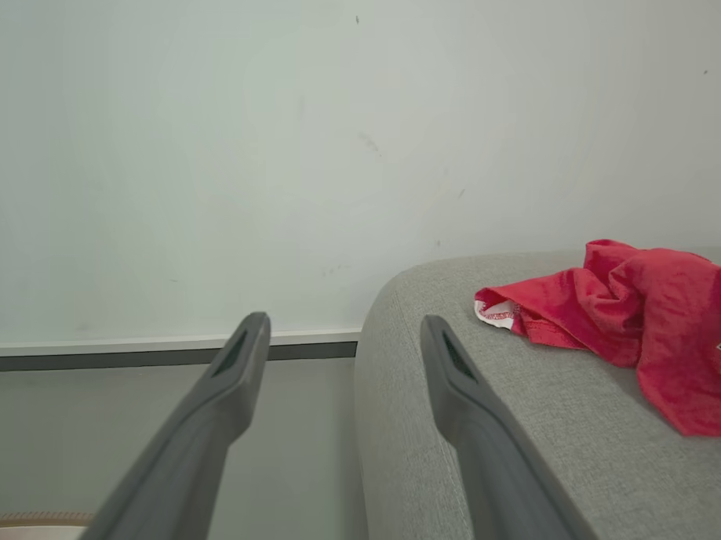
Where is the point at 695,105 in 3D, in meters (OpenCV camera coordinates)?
(0.542, -0.268, 0.629)

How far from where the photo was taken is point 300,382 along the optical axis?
0.74 meters

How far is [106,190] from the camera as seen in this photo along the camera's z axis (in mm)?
601

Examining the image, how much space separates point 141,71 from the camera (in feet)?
1.76

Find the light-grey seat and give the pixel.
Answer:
[554,459]

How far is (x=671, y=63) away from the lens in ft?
1.96

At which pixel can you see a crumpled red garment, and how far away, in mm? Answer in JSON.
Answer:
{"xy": [671, 342], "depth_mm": 221}

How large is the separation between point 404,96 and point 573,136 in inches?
11.32

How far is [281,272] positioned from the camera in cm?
70.0

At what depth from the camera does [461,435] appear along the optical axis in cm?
7.7

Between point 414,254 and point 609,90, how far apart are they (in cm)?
39.2

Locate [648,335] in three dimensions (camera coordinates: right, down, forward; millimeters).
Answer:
(176, 40, 232)

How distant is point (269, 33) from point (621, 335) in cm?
54.8

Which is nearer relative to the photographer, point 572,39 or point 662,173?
point 572,39

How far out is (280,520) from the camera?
0.50 m

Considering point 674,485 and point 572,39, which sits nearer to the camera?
point 674,485

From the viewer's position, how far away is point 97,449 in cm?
58.7

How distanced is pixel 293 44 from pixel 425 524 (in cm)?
58.2

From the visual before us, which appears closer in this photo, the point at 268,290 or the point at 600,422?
the point at 600,422
